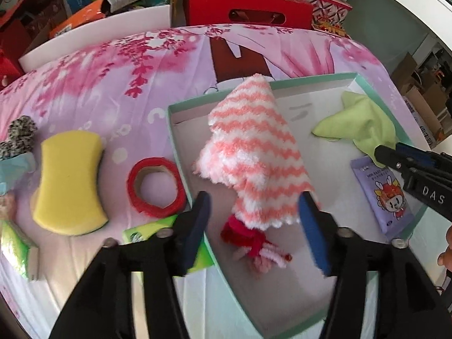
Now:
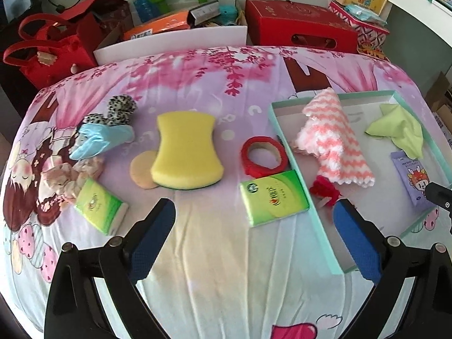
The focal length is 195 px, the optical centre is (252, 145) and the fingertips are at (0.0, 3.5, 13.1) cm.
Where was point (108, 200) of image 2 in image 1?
[19, 245]
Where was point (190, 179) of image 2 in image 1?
[69, 227]
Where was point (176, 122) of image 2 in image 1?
[58, 149]
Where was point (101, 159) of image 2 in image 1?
[11, 196]
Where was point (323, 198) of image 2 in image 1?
[239, 249]
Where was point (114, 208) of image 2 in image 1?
[24, 253]
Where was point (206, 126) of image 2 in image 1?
[86, 150]
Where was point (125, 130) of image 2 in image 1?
[21, 162]
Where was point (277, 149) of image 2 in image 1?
[174, 176]
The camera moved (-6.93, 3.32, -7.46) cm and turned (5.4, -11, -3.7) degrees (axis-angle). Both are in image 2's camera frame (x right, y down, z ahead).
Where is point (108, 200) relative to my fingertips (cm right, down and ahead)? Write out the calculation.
In image 1: (19, 245)
Lens distortion: too large to triangulate
Estimated depth ≈ 16.7 cm
Right of the camera ≈ -16.1 cm
Down from the camera ≈ 6.1 cm
From the fingertips = (right, down, depth) - fingertips = (-16.1, 6.1, 16.7) - (0.0, 3.5, 13.1) = (-16.1, 2.6, 3.6) cm
Between the fingers? no
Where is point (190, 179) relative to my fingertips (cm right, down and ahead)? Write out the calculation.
In image 1: (69, 227)
Lens distortion: too large to triangulate
Estimated depth ≈ 18.8 cm
Right of the camera ≈ -6.3 cm
Down from the camera ≈ 3.4 cm
From the fingertips = (right, down, depth) - fingertips = (-6.3, 3.4, 18.8) - (0.0, 3.5, 13.1) = (-6.3, -0.1, 5.7) cm
Between the fingers? no
